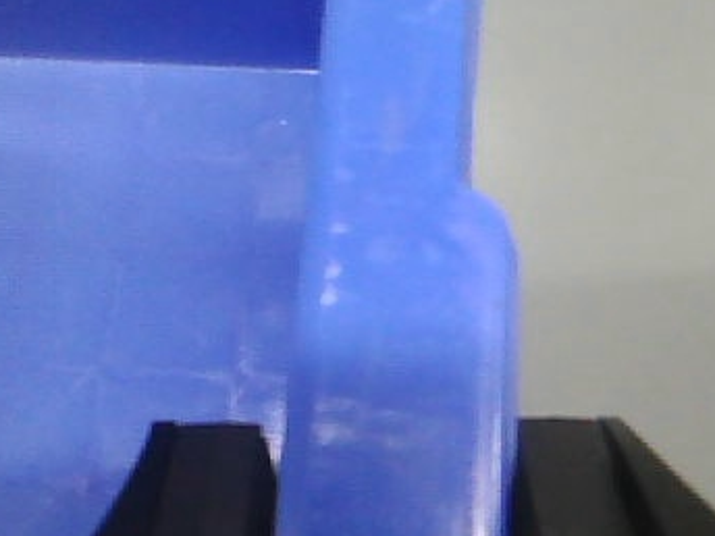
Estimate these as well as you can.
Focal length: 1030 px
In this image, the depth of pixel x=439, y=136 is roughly 11 cm.
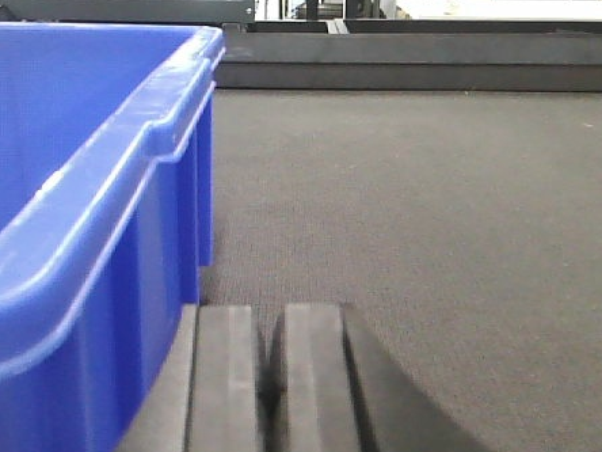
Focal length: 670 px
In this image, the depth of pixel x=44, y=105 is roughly 43 cm.
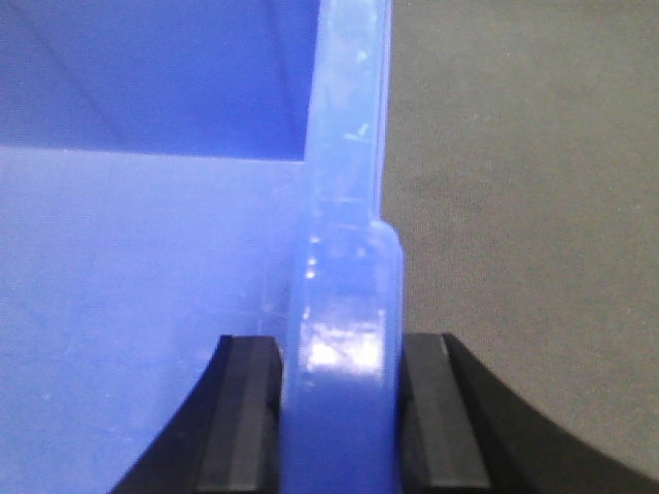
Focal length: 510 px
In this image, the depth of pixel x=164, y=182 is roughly 31 cm.
